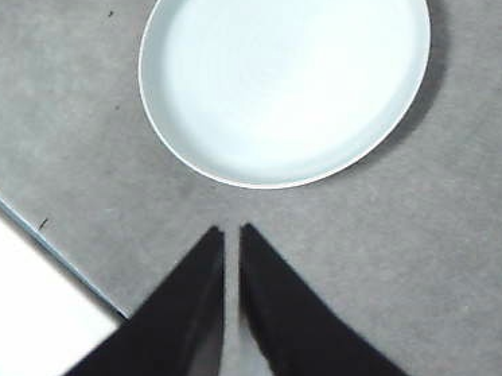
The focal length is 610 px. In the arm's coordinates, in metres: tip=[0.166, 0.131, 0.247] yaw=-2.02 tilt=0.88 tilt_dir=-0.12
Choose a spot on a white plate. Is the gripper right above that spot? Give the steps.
White plate: at (285, 46)
Where the gripper would land: (387, 337)
Gap right in the picture ≈ -0.044 m
Gap up in the picture ≈ 0.174 m
Picture right, in the arm's axes = (cos(yaw), sin(yaw)) = (cos(-2.02), sin(-2.02)) = (-0.434, -0.901)
Picture up, in the arm's axes = (-sin(yaw), cos(yaw)) = (0.901, -0.434)
Move = gap right * picture right + gap up * picture up = -0.044 * (-0.434, -0.901) + 0.174 * (0.901, -0.434) = (0.176, -0.036) m
Goal = tip + move = (0.166, 0.131) + (0.176, -0.036) = (0.342, 0.095) m
Length of the move = sqrt(0.176^2 + (-0.036)^2) = 0.180 m
Lined up (within 0.02 m)? 0.180 >= 0.02, so no
